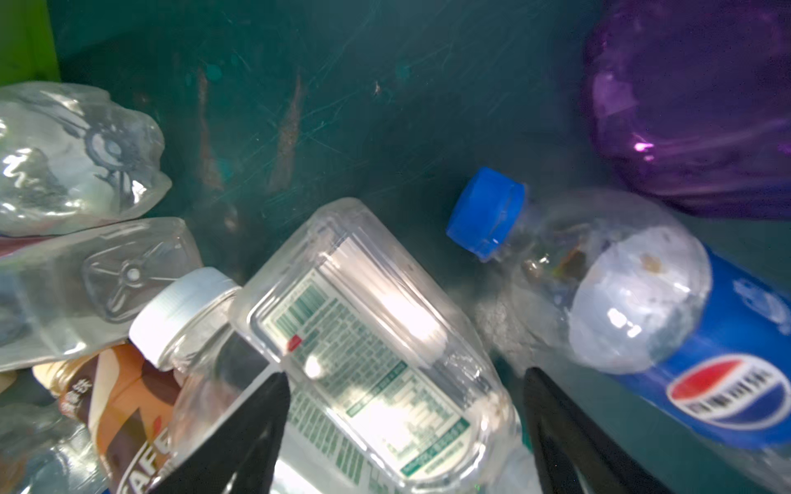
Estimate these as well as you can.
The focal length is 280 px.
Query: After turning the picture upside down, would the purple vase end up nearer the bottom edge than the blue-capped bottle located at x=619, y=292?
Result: Yes.
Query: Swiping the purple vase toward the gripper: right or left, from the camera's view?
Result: Left.
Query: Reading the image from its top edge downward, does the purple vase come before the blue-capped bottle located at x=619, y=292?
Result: Yes.
